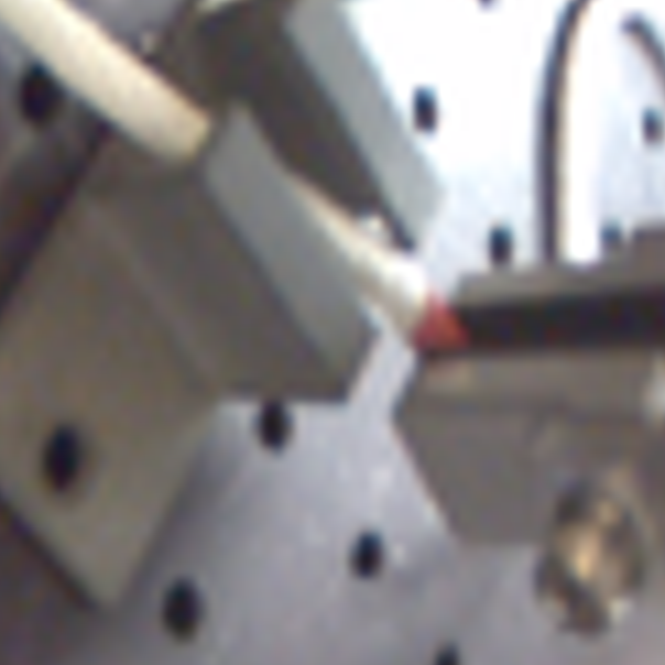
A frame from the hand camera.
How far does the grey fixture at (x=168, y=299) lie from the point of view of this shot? 16cm.
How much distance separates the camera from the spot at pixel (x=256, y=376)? 16cm.
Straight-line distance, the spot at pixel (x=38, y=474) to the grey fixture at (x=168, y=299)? 3cm.
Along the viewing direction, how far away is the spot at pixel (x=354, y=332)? 15cm.
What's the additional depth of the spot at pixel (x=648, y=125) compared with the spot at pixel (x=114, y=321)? 10cm.
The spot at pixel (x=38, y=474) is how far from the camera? 15cm.
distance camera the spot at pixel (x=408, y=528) 20cm.
